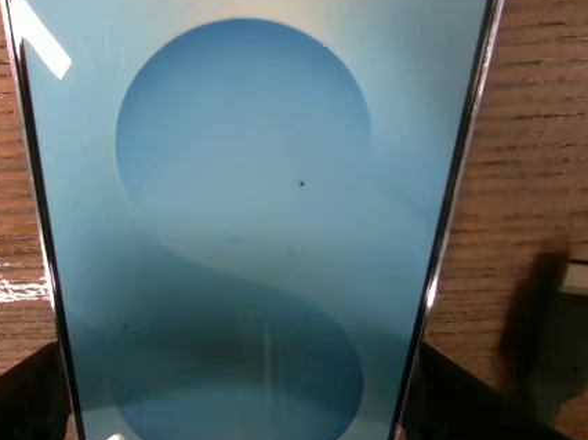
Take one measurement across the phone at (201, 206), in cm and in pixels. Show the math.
Physical span ≈ 7.6 cm
Edges: (37, 206), (450, 206)
Apparent span = 450 - 37 = 413 px
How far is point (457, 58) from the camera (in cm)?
7.3
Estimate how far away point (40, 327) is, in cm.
9.7
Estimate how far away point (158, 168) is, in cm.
7.7
